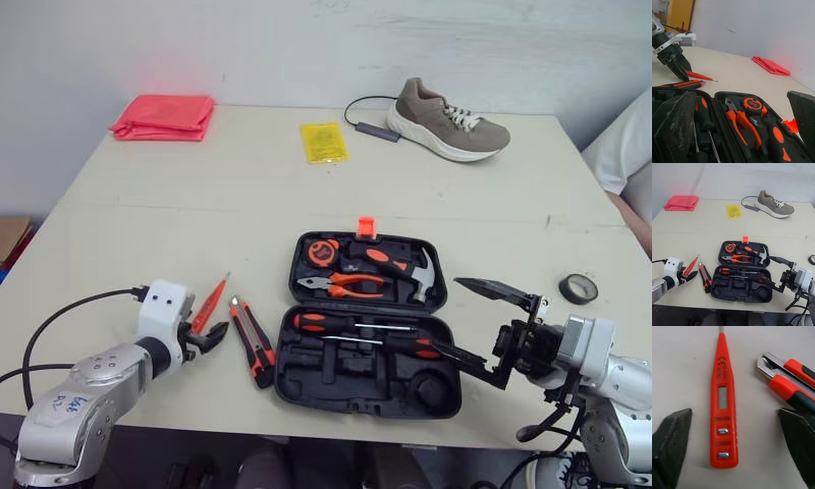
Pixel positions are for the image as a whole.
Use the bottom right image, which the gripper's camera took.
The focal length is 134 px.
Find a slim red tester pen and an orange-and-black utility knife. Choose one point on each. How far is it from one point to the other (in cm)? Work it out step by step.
Slim red tester pen: pixel (723, 411), depth: about 9.7 cm
Orange-and-black utility knife: pixel (798, 391), depth: about 9.9 cm
Offset across the image: about 5.9 cm
Depth offset = 9.9 - 9.7 = 0.2 cm
Total distance = sqrt(offset across the image^2 + depth offset^2) = sqrt(5.9^2 + 0.2^2) = 5.9 cm
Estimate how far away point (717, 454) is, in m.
0.09
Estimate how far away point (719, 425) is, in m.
0.09
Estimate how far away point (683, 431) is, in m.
0.08
